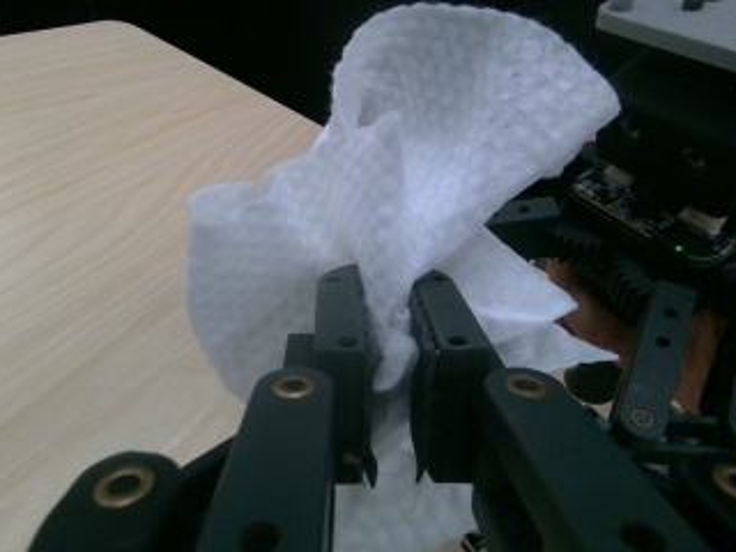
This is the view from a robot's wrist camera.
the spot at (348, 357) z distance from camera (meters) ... 0.074
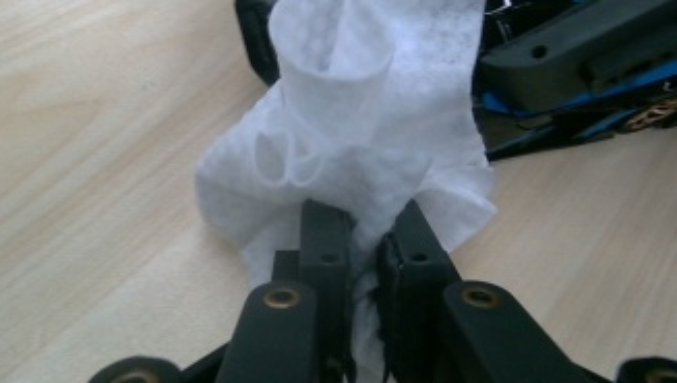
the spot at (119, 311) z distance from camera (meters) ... 0.102
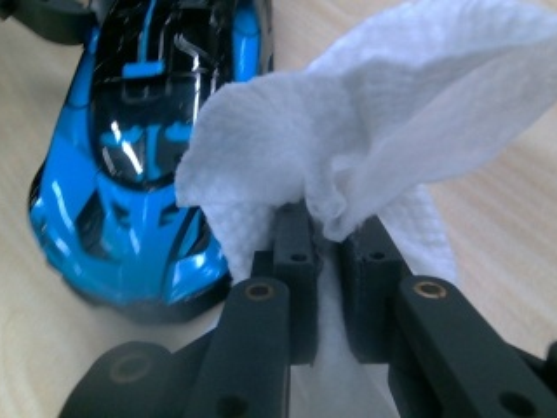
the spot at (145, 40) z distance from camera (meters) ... 0.110
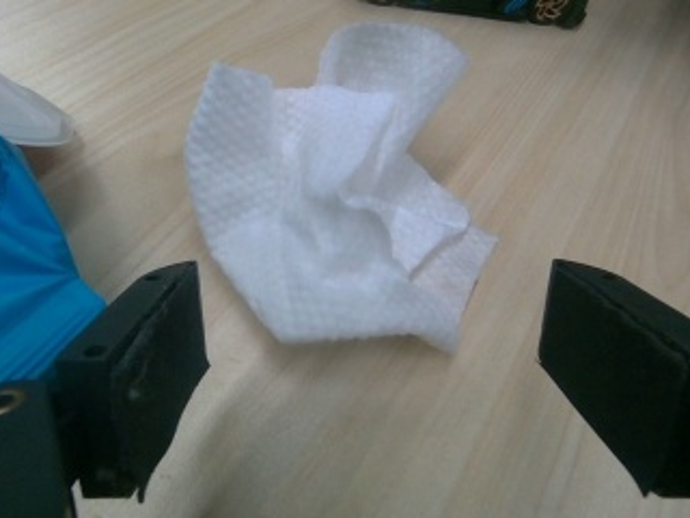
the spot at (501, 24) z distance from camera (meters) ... 0.255
